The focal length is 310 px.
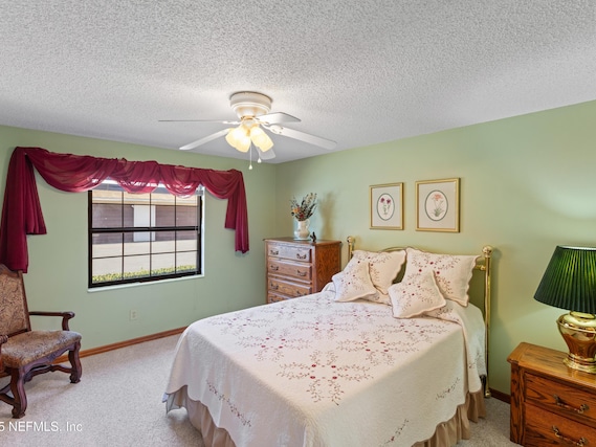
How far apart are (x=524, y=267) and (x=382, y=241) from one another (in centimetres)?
134

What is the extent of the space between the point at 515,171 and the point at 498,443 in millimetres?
2018

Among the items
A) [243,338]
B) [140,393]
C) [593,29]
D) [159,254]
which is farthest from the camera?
[159,254]

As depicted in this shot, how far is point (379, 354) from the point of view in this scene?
6.05 feet

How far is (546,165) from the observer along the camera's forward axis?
7.80ft

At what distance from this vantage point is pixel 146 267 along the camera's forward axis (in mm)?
3945

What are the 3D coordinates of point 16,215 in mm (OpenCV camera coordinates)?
(-2626, -78, 2920)

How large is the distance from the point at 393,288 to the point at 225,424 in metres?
1.65

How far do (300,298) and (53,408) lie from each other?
214cm

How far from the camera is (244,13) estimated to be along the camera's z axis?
50.9 inches

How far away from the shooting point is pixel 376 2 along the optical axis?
1.23 m

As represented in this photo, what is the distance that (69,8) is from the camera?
4.20 feet

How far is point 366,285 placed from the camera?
2939 mm

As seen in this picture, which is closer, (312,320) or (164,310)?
(312,320)

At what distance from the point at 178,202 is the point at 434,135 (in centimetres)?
321

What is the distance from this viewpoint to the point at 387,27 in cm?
139

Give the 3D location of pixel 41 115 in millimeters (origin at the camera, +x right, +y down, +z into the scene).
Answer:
(-2186, -920, 2667)

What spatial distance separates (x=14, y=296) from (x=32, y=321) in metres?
0.45

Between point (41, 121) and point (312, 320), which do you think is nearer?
point (312, 320)

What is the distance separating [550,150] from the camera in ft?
7.73

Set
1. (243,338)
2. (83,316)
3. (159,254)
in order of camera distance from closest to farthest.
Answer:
(243,338)
(83,316)
(159,254)

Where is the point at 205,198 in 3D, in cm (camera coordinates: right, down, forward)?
(-126, -34, 426)
